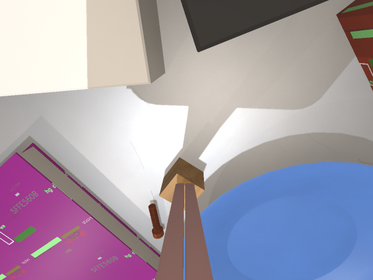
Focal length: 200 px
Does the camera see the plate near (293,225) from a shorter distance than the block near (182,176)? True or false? False.
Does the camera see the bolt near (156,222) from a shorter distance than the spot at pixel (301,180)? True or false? False.
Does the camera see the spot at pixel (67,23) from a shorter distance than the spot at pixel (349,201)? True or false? True.
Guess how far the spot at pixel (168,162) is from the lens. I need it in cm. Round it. 15 cm.
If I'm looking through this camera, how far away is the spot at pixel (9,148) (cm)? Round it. 15 cm.
